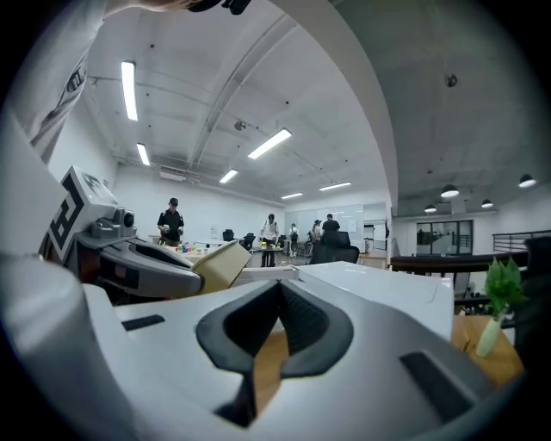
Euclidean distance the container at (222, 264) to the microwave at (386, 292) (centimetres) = 32
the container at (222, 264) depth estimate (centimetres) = 16
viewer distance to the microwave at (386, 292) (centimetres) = 21
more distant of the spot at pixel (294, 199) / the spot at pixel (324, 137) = spot at pixel (294, 199)
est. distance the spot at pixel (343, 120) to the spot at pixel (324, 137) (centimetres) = 70
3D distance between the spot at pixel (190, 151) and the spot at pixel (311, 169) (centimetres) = 408
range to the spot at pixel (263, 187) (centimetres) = 621
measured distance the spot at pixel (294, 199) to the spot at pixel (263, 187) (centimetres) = 166
